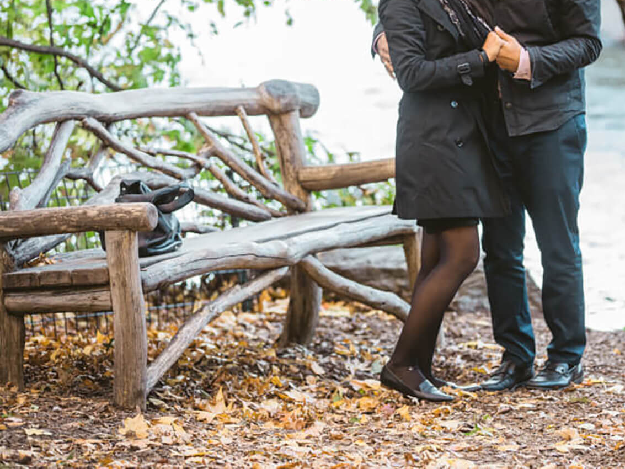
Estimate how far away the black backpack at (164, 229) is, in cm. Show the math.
Endpoints: (115, 200), (192, 199)
Real span: about 25.0 cm
Span in the image = sqrt((192 - 115)^2 + (200 - 199)^2) = 77 px
Focal length: about 2850 px
Distance from the camera = focal length * real span / span in the image = 2850 * 25.0 / 77 = 925.3 cm
